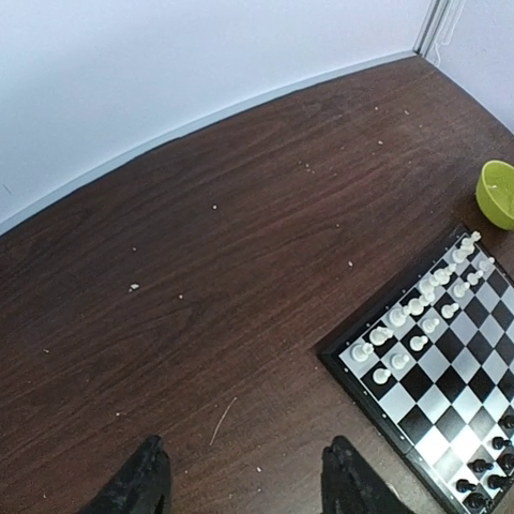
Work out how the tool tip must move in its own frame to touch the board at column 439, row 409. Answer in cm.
right by 20.8 cm, down by 18.7 cm, forward by 17.5 cm

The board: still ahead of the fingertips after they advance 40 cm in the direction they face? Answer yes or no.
no

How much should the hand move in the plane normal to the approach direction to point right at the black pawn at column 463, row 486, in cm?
right by 23.1 cm, down by 24.2 cm

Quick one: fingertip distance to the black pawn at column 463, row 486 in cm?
35.0 cm

